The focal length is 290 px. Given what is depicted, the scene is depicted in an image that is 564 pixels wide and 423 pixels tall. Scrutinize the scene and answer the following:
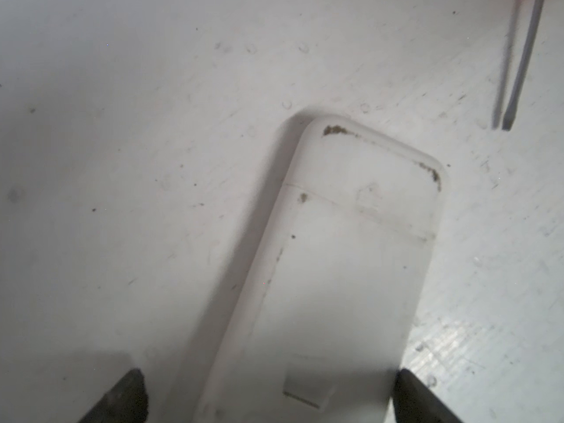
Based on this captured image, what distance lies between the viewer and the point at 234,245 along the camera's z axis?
10.5 cm

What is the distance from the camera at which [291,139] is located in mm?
111

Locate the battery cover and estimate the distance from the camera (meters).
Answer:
(330, 312), 0.092 meters

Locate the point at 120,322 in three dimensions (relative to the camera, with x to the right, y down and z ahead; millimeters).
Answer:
(-55, 35, 97)

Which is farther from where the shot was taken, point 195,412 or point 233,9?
point 233,9

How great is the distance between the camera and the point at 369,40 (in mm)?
122

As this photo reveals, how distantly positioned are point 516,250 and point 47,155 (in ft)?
0.580

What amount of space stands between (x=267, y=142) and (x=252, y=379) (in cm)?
7.4

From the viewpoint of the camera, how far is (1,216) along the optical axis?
0.096 metres

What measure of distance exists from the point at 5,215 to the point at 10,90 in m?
0.043

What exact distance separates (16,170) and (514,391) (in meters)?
0.191

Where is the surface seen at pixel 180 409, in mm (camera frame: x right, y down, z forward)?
(-34, 61, 96)

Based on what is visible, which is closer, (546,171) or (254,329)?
(254,329)

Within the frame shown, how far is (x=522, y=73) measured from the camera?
0.409 feet

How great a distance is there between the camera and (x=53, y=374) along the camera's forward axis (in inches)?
3.61

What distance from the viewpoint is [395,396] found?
9.7cm

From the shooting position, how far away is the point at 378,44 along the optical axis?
12.2cm
